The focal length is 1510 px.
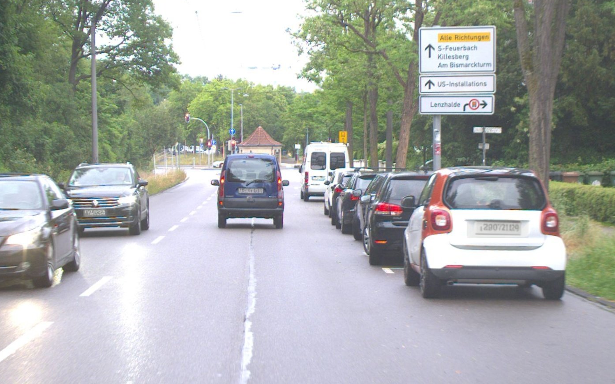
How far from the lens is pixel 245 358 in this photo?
1182 cm

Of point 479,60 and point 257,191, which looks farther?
point 479,60

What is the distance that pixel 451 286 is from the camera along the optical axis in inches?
686

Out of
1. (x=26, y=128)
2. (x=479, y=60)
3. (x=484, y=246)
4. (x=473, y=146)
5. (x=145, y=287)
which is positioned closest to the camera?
(x=484, y=246)

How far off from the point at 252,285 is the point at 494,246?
329 centimetres

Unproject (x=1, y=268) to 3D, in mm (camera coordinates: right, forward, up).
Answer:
(-3863, 18951, -957)

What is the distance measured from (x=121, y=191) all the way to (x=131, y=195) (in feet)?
0.77

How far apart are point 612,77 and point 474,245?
4524 cm

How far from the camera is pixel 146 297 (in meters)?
17.2

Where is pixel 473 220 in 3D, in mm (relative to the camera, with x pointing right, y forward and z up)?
(1895, 17371, -327)

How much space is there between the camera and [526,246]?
57.1ft

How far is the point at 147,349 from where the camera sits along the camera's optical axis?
40.5 ft

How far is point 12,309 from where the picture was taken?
16.1 meters

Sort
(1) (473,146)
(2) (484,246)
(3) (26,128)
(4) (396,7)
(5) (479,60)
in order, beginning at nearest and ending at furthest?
(2) (484,246), (5) (479,60), (4) (396,7), (1) (473,146), (3) (26,128)

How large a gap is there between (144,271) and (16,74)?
158 ft

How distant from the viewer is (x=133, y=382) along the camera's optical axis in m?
10.6

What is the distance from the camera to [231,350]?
12.4 meters

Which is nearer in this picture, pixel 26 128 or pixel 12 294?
pixel 12 294

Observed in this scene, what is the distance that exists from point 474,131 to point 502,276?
44.4 m

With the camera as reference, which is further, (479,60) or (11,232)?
(479,60)

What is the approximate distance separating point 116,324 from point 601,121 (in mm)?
46848

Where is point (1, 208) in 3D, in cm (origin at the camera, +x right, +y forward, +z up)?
(-405, 1995, -21)

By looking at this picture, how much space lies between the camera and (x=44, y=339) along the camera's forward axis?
13067 mm
